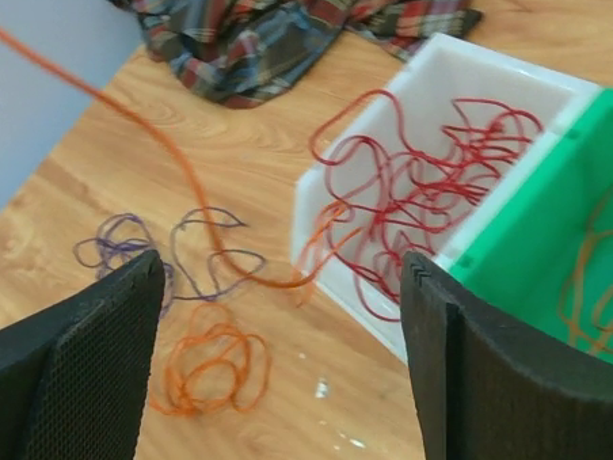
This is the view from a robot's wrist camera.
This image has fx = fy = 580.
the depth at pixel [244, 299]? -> I'd say 0.449 m.
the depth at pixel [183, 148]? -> I'd say 0.577 m.
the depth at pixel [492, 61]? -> I'd say 0.350 m.
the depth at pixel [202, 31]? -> I'd say 0.592 m.
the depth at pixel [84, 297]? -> I'd say 0.107 m.
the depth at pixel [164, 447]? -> I'd say 0.415 m.
